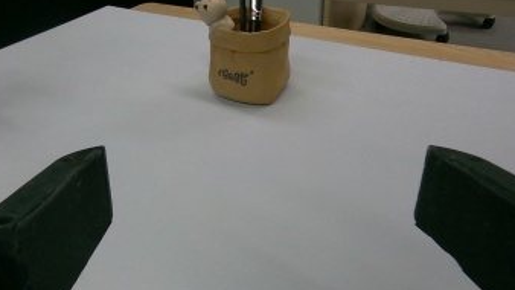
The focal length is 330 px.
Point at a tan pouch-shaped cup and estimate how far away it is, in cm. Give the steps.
Location: (250, 70)
Edges: (211, 55), (287, 55)
Apparent size = 287 − 211 = 76 px
Real size ≈ 7.3 cm
Distance = focal length × real size ÷ apparent size = 330 × 7.3 ÷ 76 = 31.7 cm
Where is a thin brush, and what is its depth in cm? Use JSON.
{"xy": [243, 0], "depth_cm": 33.0}
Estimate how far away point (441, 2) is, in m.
1.252
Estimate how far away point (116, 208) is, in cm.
24.8
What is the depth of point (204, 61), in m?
0.427
